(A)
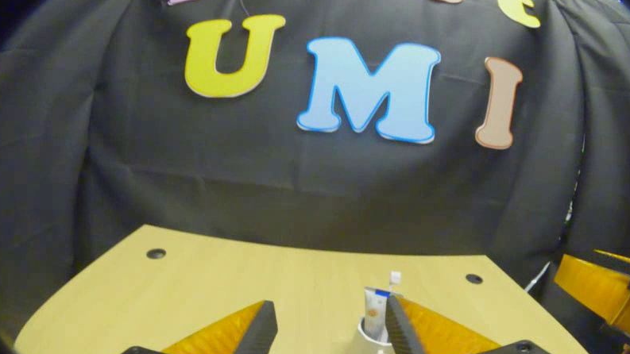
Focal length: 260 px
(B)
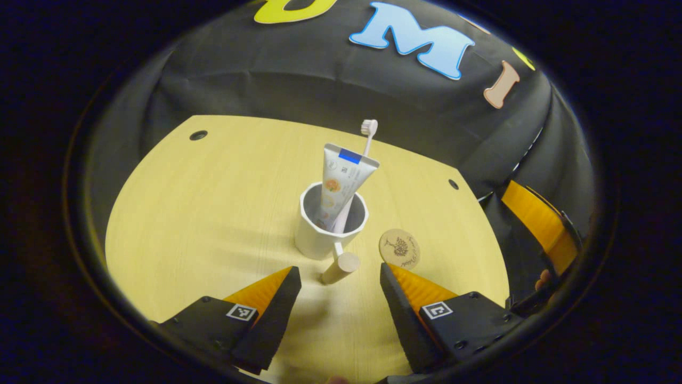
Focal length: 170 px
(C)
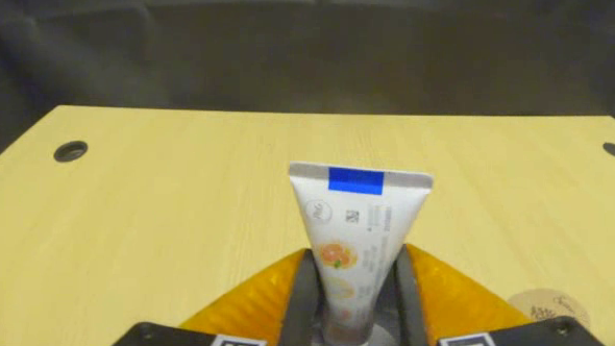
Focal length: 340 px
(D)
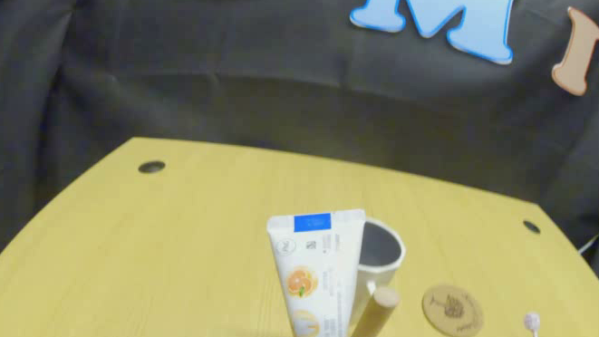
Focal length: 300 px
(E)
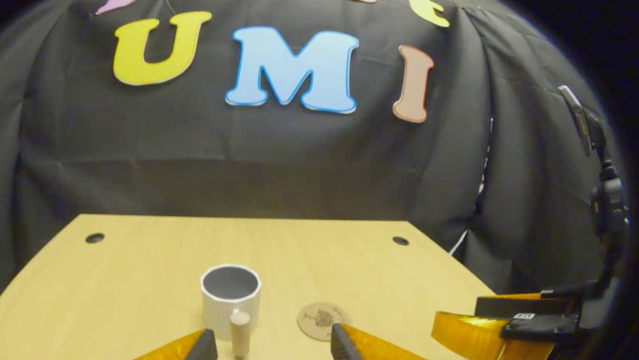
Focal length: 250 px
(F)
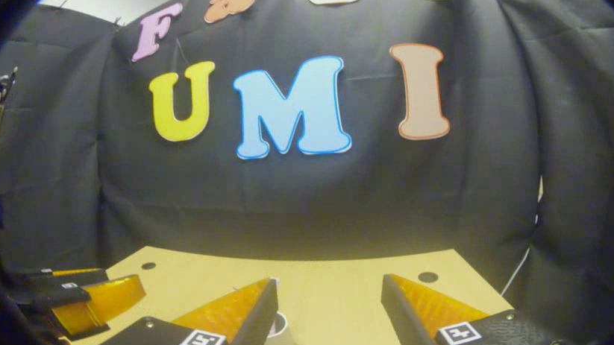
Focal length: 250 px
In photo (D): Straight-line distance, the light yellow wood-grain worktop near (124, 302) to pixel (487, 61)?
88.4 centimetres

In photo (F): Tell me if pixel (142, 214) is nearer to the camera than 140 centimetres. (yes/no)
Yes

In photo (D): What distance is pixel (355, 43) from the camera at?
62.1 centimetres

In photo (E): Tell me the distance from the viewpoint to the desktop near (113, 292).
28.2 centimetres

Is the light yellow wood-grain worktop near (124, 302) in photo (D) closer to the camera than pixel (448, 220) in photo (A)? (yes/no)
Yes

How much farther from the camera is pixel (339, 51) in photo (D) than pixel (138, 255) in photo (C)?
33.9 centimetres

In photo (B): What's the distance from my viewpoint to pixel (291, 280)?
12.9 centimetres

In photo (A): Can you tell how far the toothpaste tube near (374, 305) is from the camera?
29.2 centimetres

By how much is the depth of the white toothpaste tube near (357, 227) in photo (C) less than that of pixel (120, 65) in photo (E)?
40.6 centimetres

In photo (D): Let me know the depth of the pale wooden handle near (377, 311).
20.2 centimetres

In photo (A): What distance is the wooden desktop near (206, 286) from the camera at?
51.9 centimetres

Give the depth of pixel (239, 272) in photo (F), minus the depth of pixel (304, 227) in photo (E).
-16.2 centimetres

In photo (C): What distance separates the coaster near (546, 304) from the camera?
23.7 centimetres

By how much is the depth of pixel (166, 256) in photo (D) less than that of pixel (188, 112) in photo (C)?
21.4 centimetres

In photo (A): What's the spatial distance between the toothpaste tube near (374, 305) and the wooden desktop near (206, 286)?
42.5 centimetres

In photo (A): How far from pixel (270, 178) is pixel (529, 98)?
96.6 centimetres

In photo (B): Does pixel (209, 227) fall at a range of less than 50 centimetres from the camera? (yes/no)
Yes

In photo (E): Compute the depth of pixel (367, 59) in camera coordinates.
73.9 centimetres

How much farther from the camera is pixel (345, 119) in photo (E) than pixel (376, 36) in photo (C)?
28.7 centimetres

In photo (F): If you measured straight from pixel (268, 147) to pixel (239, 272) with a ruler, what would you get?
41.0 centimetres

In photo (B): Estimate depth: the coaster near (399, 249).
32.7 centimetres

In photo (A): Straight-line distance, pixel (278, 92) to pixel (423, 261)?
76.4 centimetres

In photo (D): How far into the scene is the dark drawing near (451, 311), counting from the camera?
31.3 centimetres

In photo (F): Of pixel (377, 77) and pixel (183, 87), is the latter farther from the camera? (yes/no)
Yes

